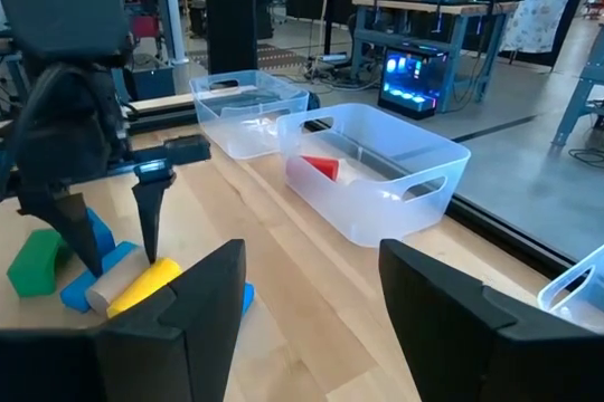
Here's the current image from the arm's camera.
### If the green block at (44, 252) were knocked straight sideways toward the farther of the photo's left and right edges, which edge would it head for, left or right?
Right.

### Suppose a check flags an error unless the green block at (44, 252) sits right of the gripper from the camera's view. Would the check pass?
No.

### Suppose the blue block at (73, 297) and a cup placed at the exact middle of the image trade positions. Which way does the cup travel, right or left?
Left.

